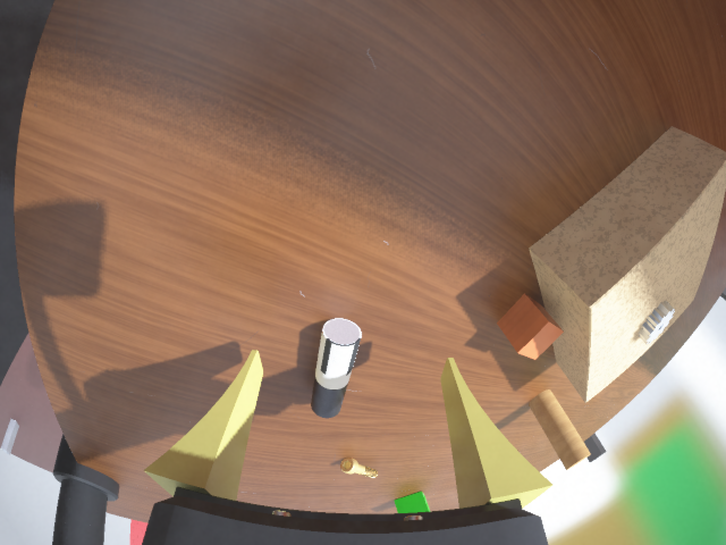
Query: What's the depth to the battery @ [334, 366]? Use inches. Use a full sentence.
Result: Looking through the camera, the battery @ [334, 366] is about 5.7 inches away.
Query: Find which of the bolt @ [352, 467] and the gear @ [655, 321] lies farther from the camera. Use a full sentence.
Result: Comparing how far the bolt @ [352, 467] and the gear @ [655, 321] are from the camera, the farther is the bolt.
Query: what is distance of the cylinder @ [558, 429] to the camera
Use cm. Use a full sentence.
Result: In camera coordinates, the cylinder @ [558, 429] has a depth of 24.9 centimetres.
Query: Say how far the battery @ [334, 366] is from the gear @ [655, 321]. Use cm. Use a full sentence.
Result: In the real scene, the battery @ [334, 366] and the gear @ [655, 321] are separated by 20.4 centimetres, point to point.
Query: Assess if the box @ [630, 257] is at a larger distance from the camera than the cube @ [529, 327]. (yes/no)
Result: No
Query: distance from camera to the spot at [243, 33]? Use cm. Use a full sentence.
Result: From the viewpoint of this photo, the spot at [243, 33] is 7.4 centimetres away.
